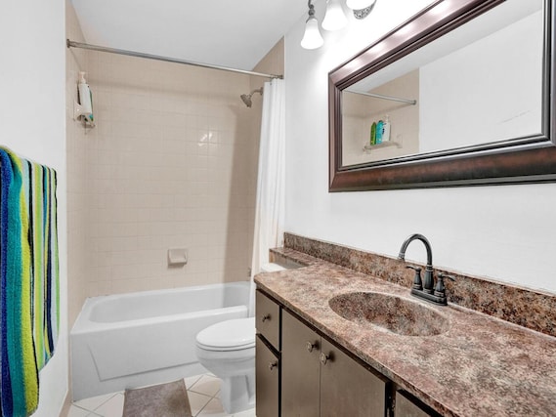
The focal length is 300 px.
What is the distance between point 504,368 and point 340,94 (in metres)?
1.40

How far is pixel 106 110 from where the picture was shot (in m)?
2.52

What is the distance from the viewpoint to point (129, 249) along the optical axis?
2.64 metres

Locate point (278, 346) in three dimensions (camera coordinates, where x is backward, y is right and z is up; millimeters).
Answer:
(-1183, 3, -545)

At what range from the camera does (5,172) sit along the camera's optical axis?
0.68m

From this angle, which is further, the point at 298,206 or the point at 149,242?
the point at 149,242

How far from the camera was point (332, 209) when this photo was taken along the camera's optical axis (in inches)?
67.9

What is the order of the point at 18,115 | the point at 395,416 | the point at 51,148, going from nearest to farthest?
1. the point at 395,416
2. the point at 18,115
3. the point at 51,148

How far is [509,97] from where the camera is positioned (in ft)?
2.98

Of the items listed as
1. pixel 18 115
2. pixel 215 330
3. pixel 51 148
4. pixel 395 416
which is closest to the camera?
pixel 395 416

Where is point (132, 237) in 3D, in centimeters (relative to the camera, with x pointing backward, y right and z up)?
(-265, -131, -26)

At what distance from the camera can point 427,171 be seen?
1.15 meters

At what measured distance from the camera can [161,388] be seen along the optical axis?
2000 mm

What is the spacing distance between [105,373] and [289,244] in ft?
4.86

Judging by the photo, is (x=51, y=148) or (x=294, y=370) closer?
(x=294, y=370)

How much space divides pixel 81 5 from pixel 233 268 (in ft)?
7.84

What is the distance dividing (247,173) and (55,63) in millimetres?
1815

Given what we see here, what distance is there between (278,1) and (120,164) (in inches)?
71.4

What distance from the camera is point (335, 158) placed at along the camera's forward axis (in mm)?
1676

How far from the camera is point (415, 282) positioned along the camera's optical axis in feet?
3.67

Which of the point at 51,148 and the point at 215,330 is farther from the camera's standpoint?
the point at 215,330

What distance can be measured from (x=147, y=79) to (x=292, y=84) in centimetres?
142

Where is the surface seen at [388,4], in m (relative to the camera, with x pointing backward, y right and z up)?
(-1.33, 0.48, 0.90)
